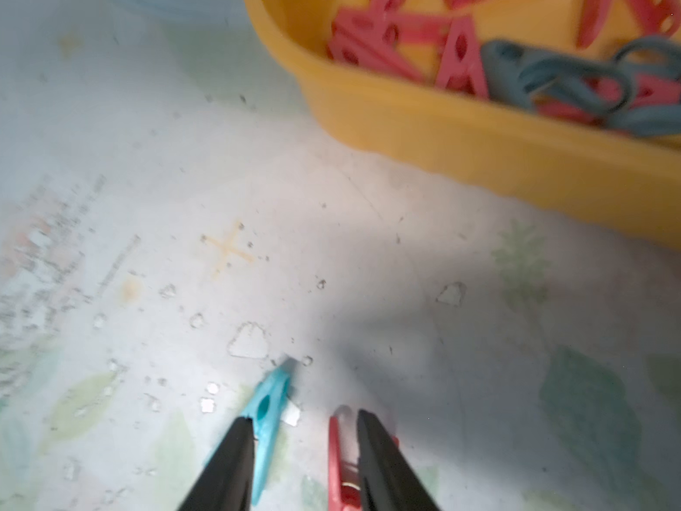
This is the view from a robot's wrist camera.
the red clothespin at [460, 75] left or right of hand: right
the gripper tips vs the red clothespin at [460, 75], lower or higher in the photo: lower
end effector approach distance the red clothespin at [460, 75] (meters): 0.087
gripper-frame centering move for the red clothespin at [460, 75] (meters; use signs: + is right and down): [0.070, -0.098]
